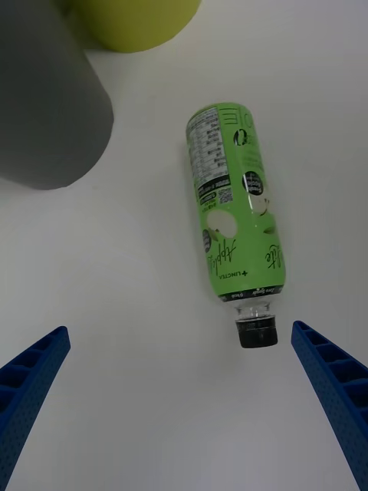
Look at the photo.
So how long's the bottle at (241, 246)?
a. 0.202 m b. 0.038 m c. 0.066 m d. 0.116 m
a.
